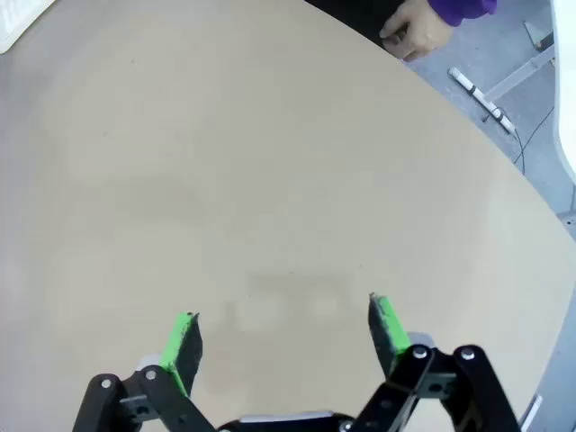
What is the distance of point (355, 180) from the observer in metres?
0.28

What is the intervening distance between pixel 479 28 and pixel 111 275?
5.683 feet

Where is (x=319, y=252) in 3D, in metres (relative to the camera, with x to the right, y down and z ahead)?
(0.025, 0.024, 0.262)

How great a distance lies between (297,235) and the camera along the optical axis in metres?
0.26

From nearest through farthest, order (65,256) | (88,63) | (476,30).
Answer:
(65,256) < (88,63) < (476,30)

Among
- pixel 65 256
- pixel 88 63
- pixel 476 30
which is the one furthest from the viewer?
pixel 476 30

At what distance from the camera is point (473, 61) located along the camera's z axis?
1121mm

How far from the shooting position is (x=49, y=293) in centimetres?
22.1

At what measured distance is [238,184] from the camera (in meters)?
0.26

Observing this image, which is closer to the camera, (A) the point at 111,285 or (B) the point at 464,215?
(A) the point at 111,285

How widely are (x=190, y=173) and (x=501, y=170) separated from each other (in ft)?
1.06

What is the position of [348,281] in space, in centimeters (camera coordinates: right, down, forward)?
(5.0, 4.8, 26.2)

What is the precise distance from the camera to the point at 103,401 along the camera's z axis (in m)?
0.07

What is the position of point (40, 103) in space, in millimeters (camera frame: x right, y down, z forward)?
(-245, -117, 240)

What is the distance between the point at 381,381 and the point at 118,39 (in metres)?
0.41

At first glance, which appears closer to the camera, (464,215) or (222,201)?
(222,201)

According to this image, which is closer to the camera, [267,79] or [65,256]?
[65,256]

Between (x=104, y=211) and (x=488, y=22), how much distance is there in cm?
182.4

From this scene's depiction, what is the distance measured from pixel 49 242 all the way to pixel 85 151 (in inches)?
3.36

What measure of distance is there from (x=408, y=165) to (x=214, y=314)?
0.706 ft

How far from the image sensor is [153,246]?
0.24 meters

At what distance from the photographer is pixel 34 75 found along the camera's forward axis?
24.1 cm

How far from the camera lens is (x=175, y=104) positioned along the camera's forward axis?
0.26 metres
